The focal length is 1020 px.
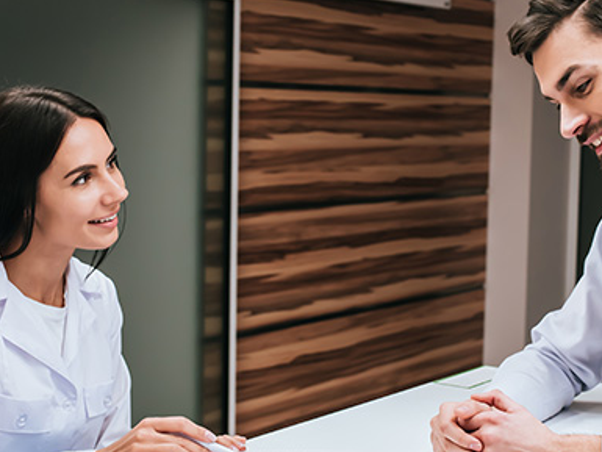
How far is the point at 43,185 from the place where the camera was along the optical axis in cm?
210

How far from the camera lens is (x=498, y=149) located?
5.11m

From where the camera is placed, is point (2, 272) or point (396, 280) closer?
point (2, 272)

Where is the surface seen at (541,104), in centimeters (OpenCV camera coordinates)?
(119, -60, 496)

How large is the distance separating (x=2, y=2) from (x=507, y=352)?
10.4 ft

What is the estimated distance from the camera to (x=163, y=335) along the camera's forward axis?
371 cm

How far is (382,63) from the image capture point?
4463mm

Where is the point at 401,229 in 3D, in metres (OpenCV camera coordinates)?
(0.46, 0.01, 4.68)

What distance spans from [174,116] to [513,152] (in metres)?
2.05

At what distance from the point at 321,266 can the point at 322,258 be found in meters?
0.03

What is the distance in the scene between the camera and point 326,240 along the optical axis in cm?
429

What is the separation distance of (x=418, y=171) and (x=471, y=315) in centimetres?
91

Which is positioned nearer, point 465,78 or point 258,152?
point 258,152

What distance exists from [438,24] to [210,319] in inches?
72.5

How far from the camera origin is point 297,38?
13.2 ft

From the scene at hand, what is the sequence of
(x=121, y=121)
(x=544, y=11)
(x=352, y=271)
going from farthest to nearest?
(x=352, y=271) > (x=121, y=121) > (x=544, y=11)

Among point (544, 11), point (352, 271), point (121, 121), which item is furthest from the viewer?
point (352, 271)

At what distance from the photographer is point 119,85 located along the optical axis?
11.3ft

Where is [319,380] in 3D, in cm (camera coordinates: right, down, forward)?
(8, 66, 436)

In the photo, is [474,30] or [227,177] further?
[474,30]

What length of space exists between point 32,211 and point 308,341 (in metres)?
2.32

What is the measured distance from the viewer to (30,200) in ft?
6.84

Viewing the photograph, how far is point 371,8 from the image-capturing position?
172 inches
